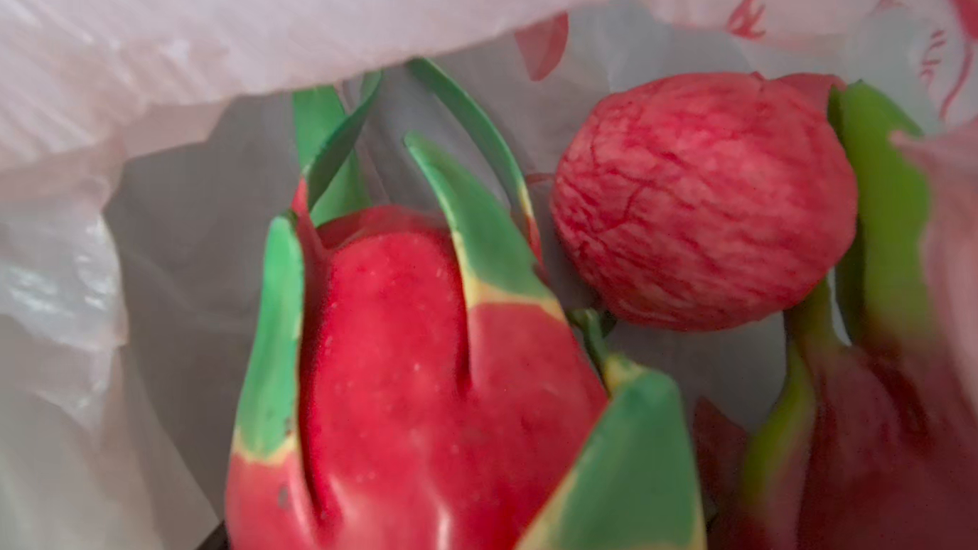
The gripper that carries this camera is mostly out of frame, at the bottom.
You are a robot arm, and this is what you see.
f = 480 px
Input: How far does the TCP still need to travel forward to reach the level of the red fruit seen at (704, 202)?
Output: Roughly 0.027 meters ahead of the tips.
Input: How should I move, left or right, to get my gripper in line with the red fruit seen at (704, 202)?
Output: Right, I think.
Input: Determine, in the wrist camera frame, whether the TCP must shift up or down to point straight at the red fruit seen at (704, 202).
Output: Up, as the camera sees it.
Input: In a straight line, how far is the dragon fruit seen at (467, 534) from the fingertips?
Output: 0.044 meters.
